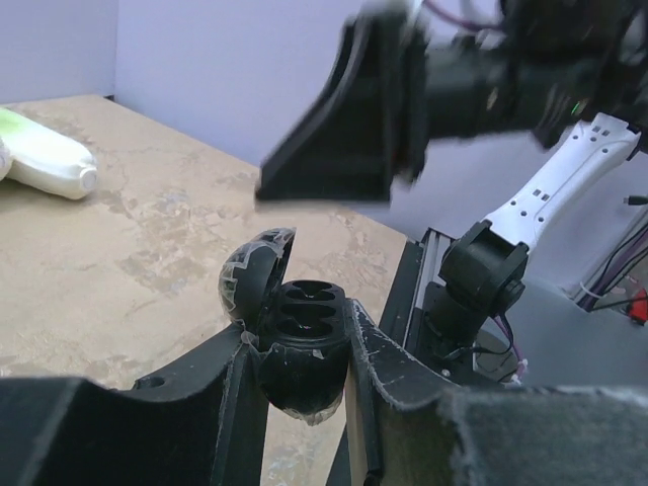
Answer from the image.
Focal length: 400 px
viewer distance to the charging case at (303,317): 5 in
distance camera to the spot at pixel (412,132): 8 in
the spot at pixel (442,74) observed depth: 9 in
the spot at pixel (71,20)/the spot at pixel (371,142) farther from lens: the spot at pixel (71,20)
deeper of the spot at pixel (458,232) and the spot at pixel (274,458): the spot at pixel (458,232)
the spot at pixel (87,254) depth: 17 in
